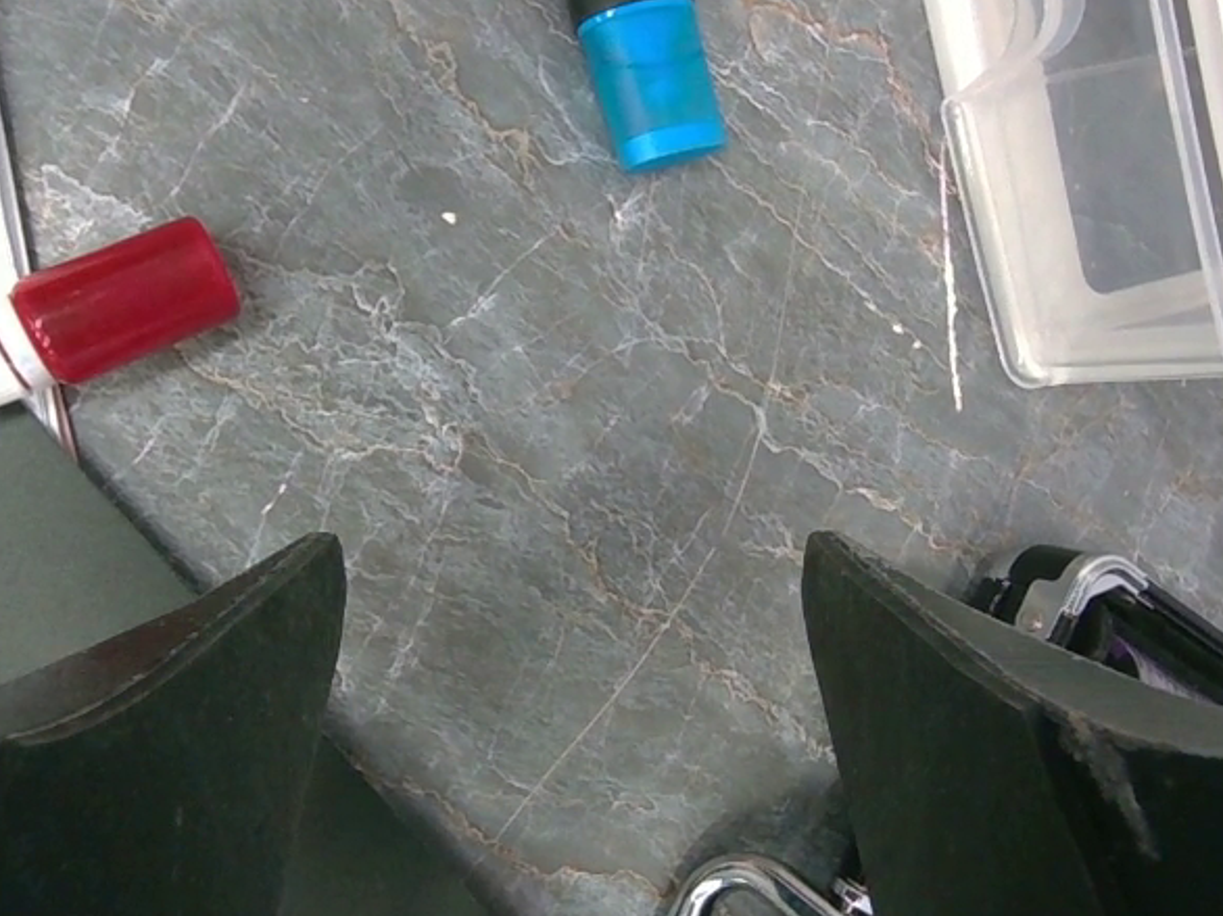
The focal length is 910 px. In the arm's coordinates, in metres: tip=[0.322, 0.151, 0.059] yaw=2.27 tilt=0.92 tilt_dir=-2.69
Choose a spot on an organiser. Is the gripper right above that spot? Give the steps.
Organiser: pixel (1209, 90)
Going straight down, the gripper lands at: (500, 522)
Offset right in the picture ≈ 0.121 m
Offset up in the picture ≈ 0.085 m
Picture right, in the arm's axes = (cos(yaw), sin(yaw)) = (cos(2.27), sin(2.27)) = (-0.644, 0.765)
Picture up, in the arm's axes = (-sin(yaw), cos(yaw)) = (-0.765, -0.644)
Move = offset right × picture right + offset up × picture up = 0.121 × (-0.644, 0.765) + 0.085 × (-0.765, -0.644) = (-0.143, 0.038) m
Target = tip + move = (0.322, 0.151) + (-0.143, 0.038) = (0.179, 0.189) m
Distance to move = √((-0.143)² + 0.038²) = 0.148 m
Lined up (within 0.02 m)? 0.148 ≥ 0.02, so no
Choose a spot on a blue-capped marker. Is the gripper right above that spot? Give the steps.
Blue-capped marker: pixel (662, 90)
Going straight down, the gripper lands at: (500, 522)
Offset right in the picture ≈ 0.030 m
Offset up in the picture ≈ 0.091 m
Picture right, in the arm's axes = (cos(yaw), sin(yaw)) = (cos(2.27), sin(2.27)) = (-0.644, 0.765)
Picture up, in the arm's axes = (-sin(yaw), cos(yaw)) = (-0.765, -0.644)
Move = offset right × picture right + offset up × picture up = 0.030 × (-0.644, 0.765) + 0.091 × (-0.765, -0.644) = (-0.089, -0.036) m
Target = tip + move = (0.322, 0.151) + (-0.089, -0.036) = (0.233, 0.115) m
Distance to move = √((-0.089)² + (-0.036)²) = 0.096 m
Lined up (within 0.02 m)? 0.096 ≥ 0.02, so no
